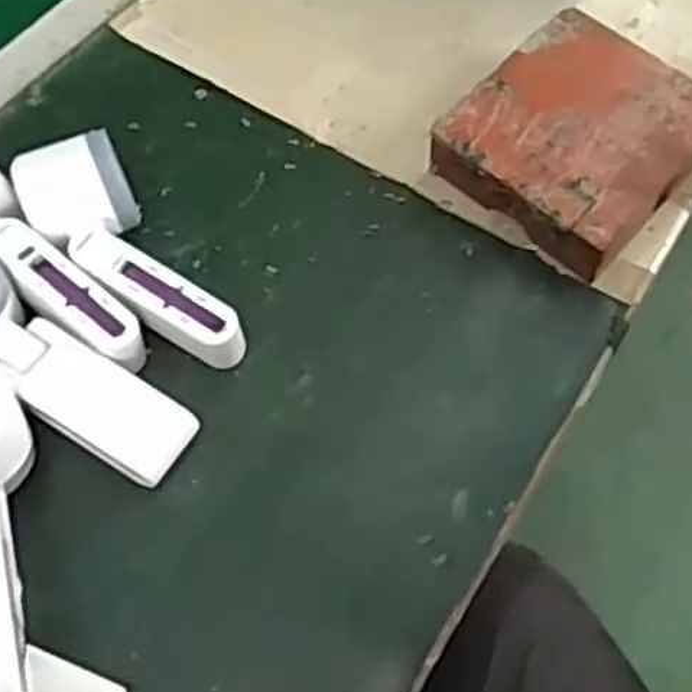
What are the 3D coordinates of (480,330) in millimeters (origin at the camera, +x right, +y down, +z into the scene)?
(77, -9, 524)

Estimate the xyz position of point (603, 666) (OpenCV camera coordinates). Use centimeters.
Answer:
(14.5, 17.9, 52.9)

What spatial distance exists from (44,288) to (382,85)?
0.833 ft

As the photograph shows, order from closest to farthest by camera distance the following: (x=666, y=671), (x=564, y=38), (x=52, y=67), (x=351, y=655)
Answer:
(x=351, y=655), (x=564, y=38), (x=52, y=67), (x=666, y=671)

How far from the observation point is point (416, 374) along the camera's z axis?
516mm

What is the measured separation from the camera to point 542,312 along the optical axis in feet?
1.71

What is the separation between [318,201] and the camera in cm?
57.6

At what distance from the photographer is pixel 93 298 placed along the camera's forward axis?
50.5 centimetres

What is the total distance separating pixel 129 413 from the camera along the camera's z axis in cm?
49.9

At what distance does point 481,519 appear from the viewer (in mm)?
474

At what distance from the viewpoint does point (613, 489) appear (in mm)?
1220

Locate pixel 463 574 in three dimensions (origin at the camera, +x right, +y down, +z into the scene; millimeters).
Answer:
(58, 111, 465)

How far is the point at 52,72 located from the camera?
628 millimetres

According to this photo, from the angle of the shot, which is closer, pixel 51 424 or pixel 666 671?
pixel 51 424

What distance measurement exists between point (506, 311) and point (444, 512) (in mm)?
121

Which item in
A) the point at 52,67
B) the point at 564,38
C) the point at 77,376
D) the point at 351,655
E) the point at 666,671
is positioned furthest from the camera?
the point at 666,671

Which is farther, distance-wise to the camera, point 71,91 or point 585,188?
point 71,91

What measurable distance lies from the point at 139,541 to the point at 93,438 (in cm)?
5.6

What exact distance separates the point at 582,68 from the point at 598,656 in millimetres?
348

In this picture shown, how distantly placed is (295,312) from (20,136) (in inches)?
8.46

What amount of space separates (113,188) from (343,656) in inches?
10.93

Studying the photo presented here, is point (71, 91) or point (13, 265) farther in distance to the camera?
point (71, 91)

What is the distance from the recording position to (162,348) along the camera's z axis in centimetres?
53.4
